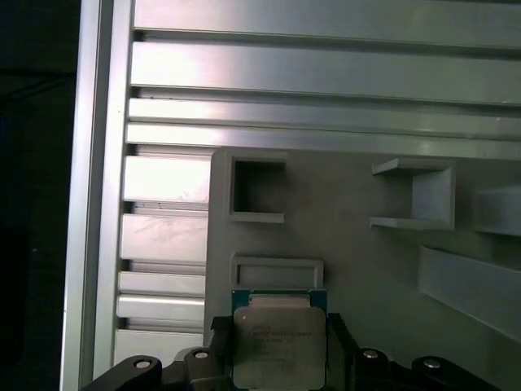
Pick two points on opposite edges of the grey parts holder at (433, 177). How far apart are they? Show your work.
Actual span ≈ 3.9 cm
Opposite edges: (412, 229), (414, 159)
Span in the image = √((414 − 412)² + (229 − 159)²) = 70 px
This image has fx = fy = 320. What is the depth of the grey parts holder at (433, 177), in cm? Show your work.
Distance from the camera = focal length × actual span / span in the image = 320 × 3.9 / 70 = 17.8 cm
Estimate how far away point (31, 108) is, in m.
1.065
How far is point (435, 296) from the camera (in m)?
0.198
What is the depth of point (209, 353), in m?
0.113
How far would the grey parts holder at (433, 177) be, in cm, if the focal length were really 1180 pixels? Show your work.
Distance from the camera = focal length × actual span / span in the image = 1180 × 3.9 / 70 = 65.7 cm
